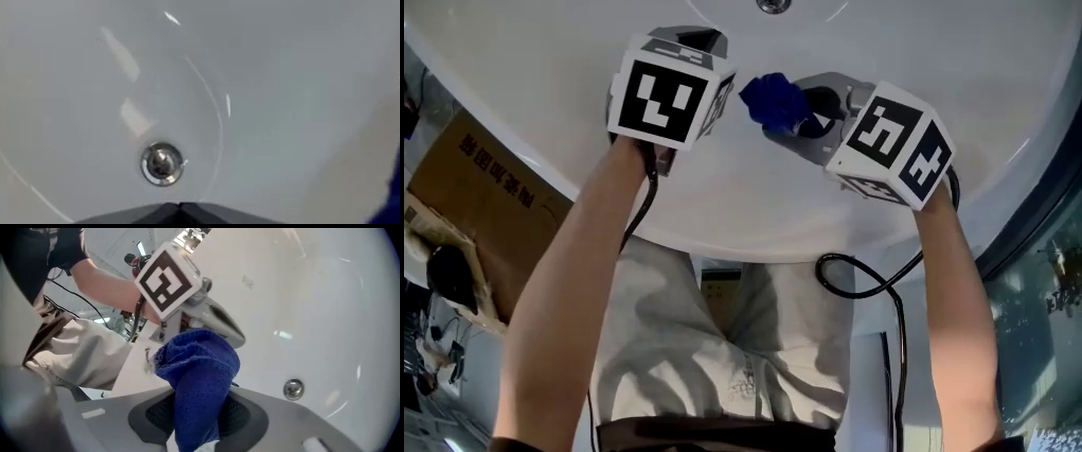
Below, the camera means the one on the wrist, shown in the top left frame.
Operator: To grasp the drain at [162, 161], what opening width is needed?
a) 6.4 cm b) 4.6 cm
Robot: a
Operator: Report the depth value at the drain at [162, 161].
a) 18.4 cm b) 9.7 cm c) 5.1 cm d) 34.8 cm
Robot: d
